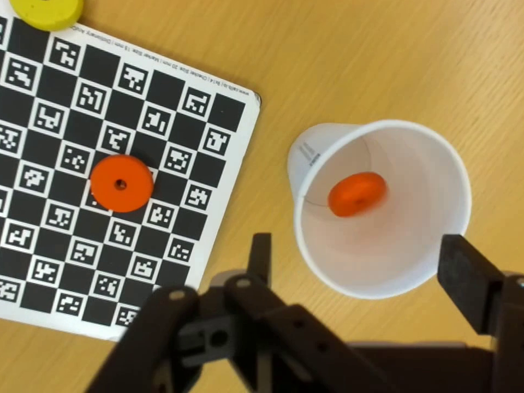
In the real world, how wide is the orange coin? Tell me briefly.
Roughly 2.7 centimeters.
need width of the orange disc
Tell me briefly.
roughly 3.8 centimeters
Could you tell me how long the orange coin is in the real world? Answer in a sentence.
It's 4.2 centimeters long.
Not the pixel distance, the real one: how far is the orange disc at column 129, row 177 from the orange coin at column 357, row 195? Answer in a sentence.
My estimate is 14.9 centimeters.
